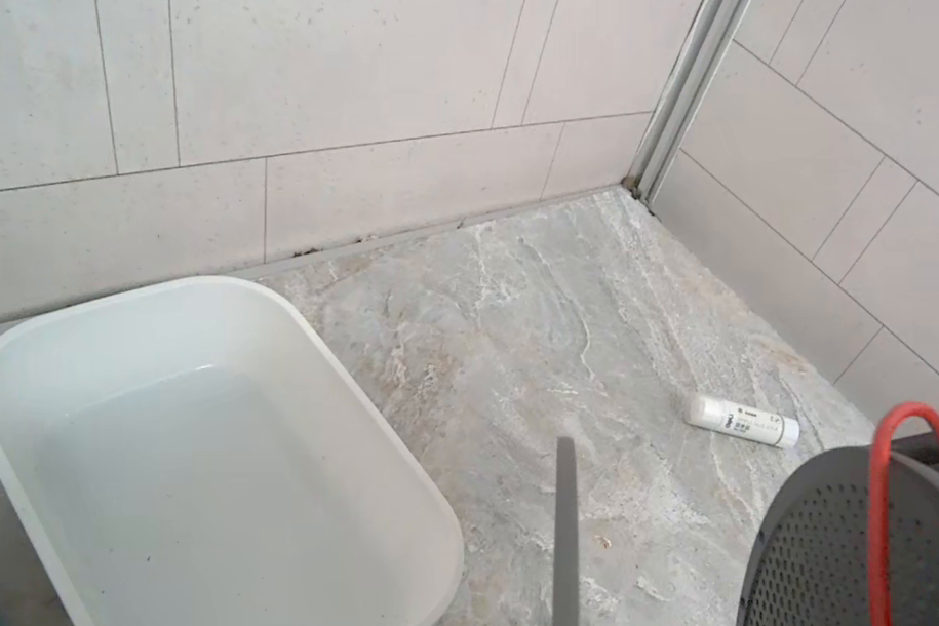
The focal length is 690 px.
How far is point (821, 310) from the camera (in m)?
0.744
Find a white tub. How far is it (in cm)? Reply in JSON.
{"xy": [241, 525], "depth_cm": 38.9}
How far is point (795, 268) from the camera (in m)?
0.751
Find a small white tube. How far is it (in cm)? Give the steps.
Position in the image: (713, 414)
Edge pixels: (687, 407), (798, 435)
Size in pixels = √((798 − 687)² + (435 − 407)²) = 114 px
Real size ≈ 10.0 cm
Depth = focal length × real size ÷ size in pixels = 690 × 10.0 ÷ 114 = 60.5 cm
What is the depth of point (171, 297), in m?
0.400
